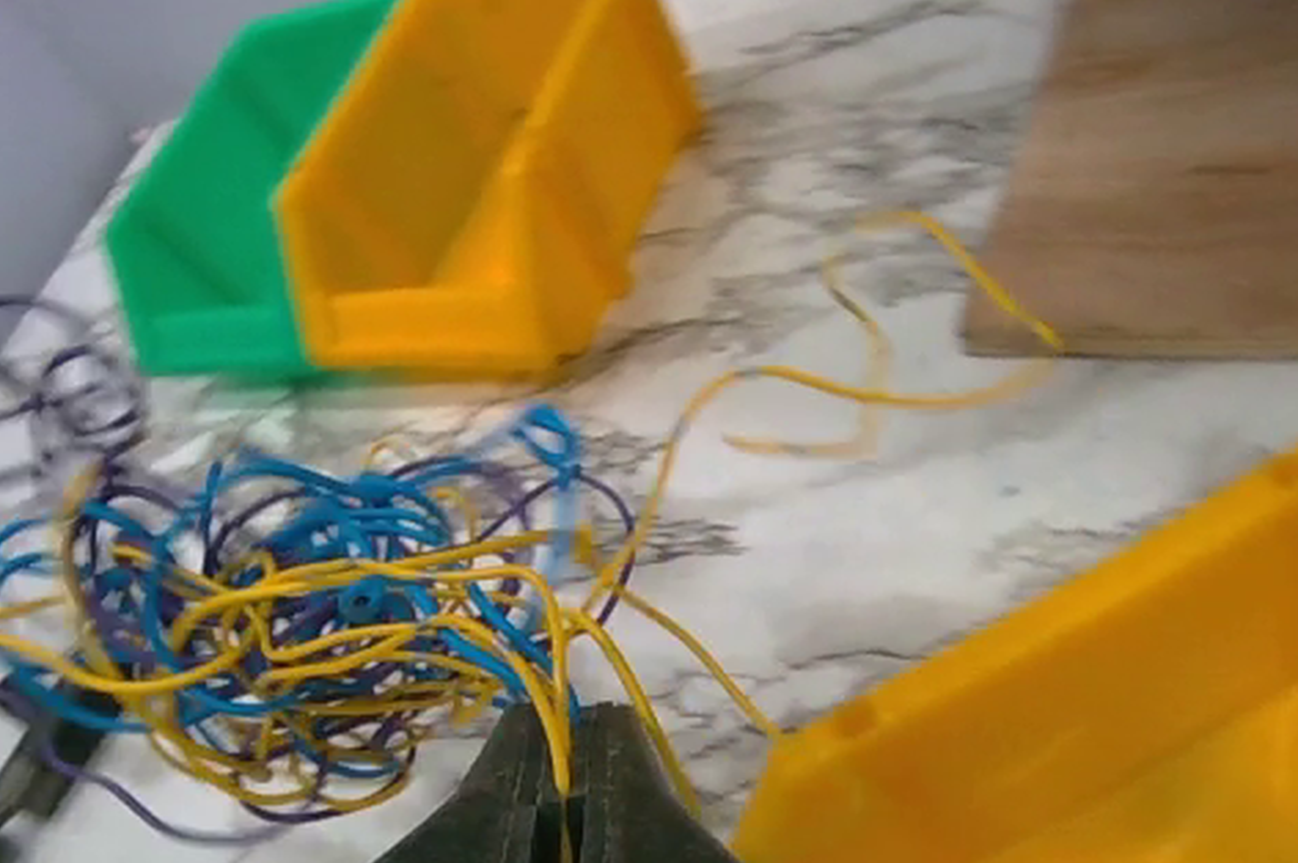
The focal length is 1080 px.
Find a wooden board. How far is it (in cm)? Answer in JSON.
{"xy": [1252, 174], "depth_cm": 30.7}
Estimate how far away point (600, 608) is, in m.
0.34
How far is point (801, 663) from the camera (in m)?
0.30
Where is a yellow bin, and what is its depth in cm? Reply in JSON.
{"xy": [463, 207], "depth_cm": 48.3}
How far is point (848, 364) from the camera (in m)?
0.35
